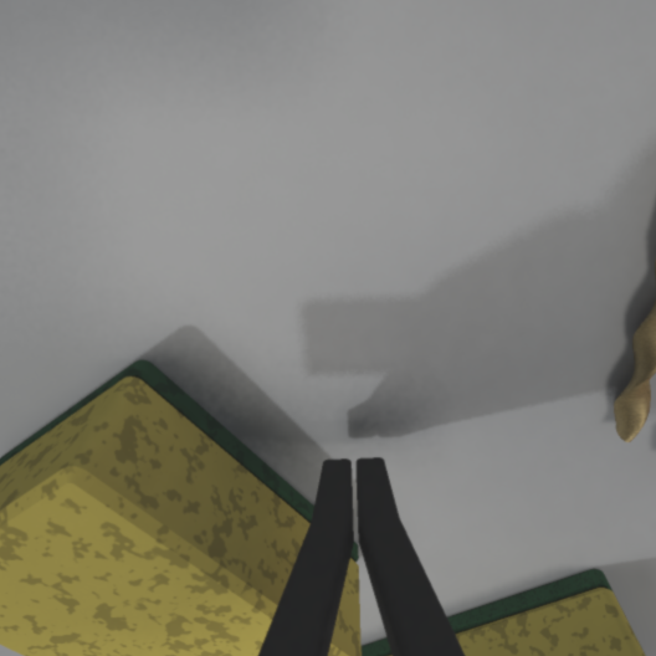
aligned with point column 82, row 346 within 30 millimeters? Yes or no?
No.
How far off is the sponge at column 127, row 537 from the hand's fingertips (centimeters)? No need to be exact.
5 centimeters.
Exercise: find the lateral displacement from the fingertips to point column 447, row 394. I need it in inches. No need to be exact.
Right by 1 inch.
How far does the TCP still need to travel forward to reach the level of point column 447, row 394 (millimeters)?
15 millimeters.
